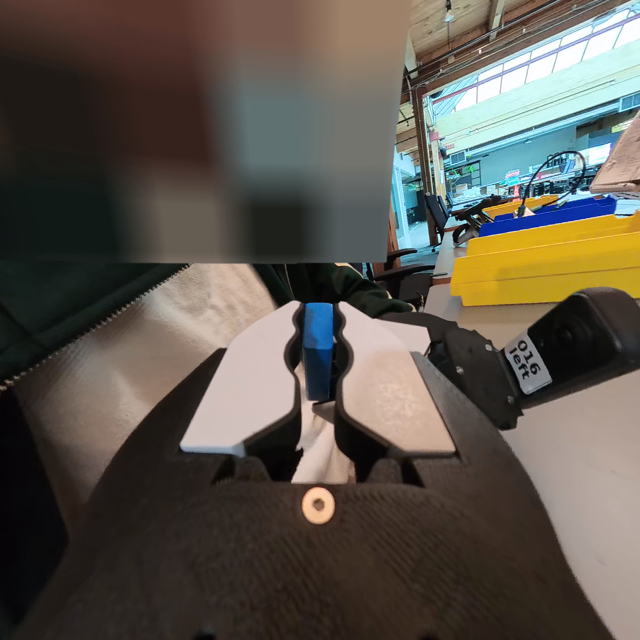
Given pixel (585, 128) and pixel (84, 381), return the one closer to the camera. Use a full sentence.
Of pixel (585, 128) and pixel (84, 381), the camera is closer to pixel (84, 381).
How far is pixel (501, 432) from me, looking through this camera, in mm? Use a full sentence.
The distance between the lens and pixel (501, 432) is 243mm.
Q: distance between pixel (32, 376) and pixel (584, 145), in mm? Use a full sentence.
distance from pixel (32, 376) to pixel (584, 145) is roughly 7604mm
Which of the two, pixel (584, 145) or pixel (66, 475), is further from the camera? Use a full sentence.
Out of pixel (584, 145) and pixel (66, 475), the one further from the camera is pixel (584, 145).
